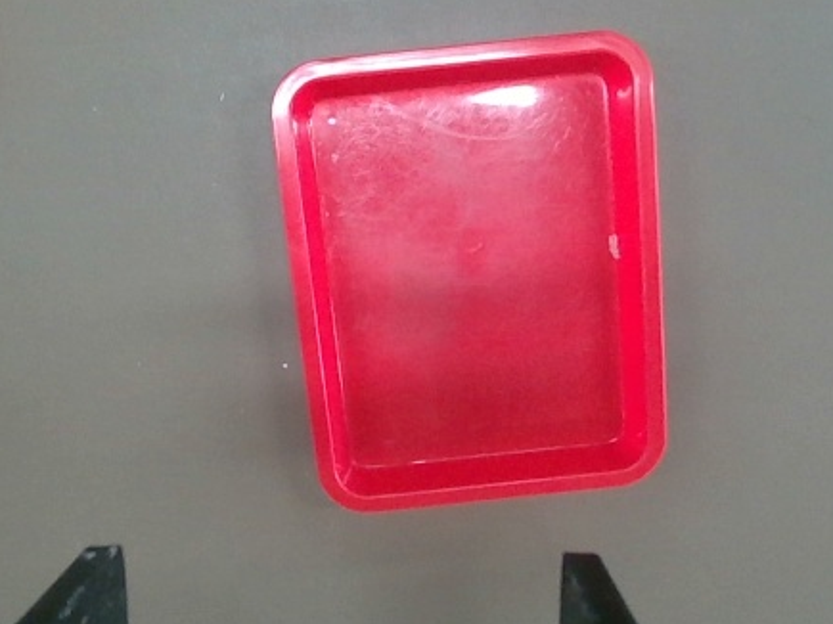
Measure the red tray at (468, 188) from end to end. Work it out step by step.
Real size ~ 33.0 cm
Edge pixels: (457, 48), (504, 496)
Size in the image = sqrt((504 - 457)**2 + (496 - 48)**2) = 450 px
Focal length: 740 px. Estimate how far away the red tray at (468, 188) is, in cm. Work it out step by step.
Distance = focal length * real size / size in the image = 740 * 33.0 / 450 = 54.3 cm
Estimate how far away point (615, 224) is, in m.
0.558
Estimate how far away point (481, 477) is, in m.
0.570
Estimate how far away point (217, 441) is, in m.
0.587
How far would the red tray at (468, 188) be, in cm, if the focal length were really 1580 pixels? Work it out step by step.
Distance = focal length * real size / size in the image = 1580 * 33.0 / 450 = 115.9 cm
